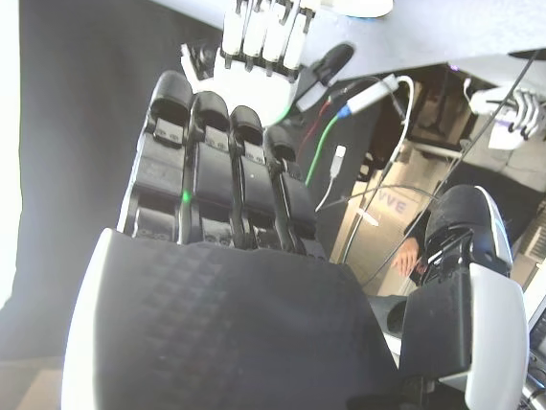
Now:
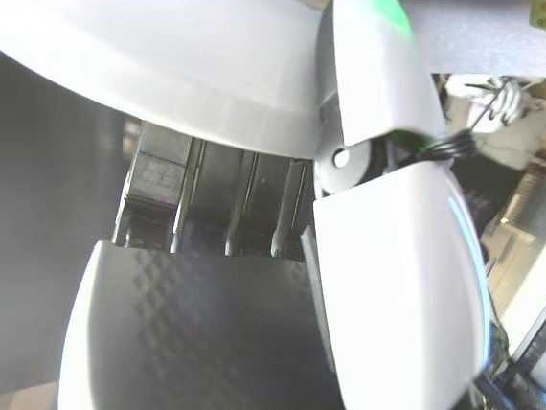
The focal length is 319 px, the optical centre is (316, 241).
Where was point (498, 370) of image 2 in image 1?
hidden
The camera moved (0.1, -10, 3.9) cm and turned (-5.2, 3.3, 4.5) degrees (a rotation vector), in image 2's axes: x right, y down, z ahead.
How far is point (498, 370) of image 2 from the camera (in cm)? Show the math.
Match in image 1: hidden, so can't triangulate
Depth by eye ≈ 45.8 cm
